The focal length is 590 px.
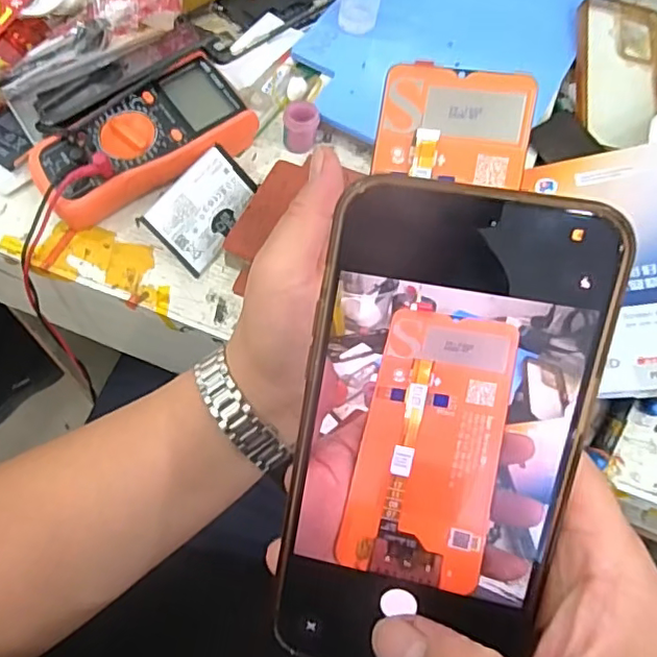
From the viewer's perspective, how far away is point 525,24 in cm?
56.9

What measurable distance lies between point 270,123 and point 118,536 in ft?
1.235

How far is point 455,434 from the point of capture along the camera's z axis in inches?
7.30

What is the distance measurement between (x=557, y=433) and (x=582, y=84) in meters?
0.461

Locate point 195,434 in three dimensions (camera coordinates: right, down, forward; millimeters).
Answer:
(-68, 52, 290)

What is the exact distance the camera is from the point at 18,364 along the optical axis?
108.7 cm

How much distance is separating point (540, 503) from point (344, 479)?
5.7 centimetres

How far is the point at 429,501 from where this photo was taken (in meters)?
0.191

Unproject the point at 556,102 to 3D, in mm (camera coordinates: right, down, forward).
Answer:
(196, -203, 546)

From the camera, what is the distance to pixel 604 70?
56.3 centimetres

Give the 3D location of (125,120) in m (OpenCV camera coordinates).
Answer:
(-0.167, -0.171, 0.453)

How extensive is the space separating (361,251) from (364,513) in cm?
8.3

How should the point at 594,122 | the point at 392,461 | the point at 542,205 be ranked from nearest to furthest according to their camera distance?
1. the point at 542,205
2. the point at 392,461
3. the point at 594,122

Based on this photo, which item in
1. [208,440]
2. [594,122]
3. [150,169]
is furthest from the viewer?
[594,122]

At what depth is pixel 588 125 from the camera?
1.750 feet

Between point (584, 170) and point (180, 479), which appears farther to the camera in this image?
point (584, 170)

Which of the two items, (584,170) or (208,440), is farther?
(584,170)

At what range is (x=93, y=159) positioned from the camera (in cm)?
42.2

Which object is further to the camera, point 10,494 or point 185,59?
point 185,59

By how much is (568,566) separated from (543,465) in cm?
3.3

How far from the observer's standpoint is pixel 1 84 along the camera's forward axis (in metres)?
0.476

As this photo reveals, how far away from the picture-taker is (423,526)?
7.63 inches

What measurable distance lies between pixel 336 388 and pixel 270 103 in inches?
16.17
